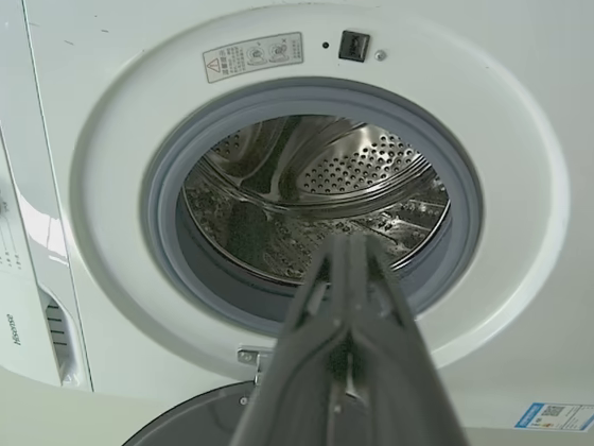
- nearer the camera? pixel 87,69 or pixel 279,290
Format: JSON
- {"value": "pixel 87,69"}
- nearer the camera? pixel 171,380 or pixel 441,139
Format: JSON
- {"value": "pixel 441,139"}
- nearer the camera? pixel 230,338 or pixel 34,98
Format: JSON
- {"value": "pixel 34,98"}
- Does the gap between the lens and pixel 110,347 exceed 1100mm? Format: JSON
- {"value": false}
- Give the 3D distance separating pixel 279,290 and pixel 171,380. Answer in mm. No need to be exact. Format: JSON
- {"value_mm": 179}
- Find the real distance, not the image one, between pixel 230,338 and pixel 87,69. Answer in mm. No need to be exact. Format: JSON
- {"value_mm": 363}
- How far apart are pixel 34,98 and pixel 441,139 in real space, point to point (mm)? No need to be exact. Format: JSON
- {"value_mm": 344}
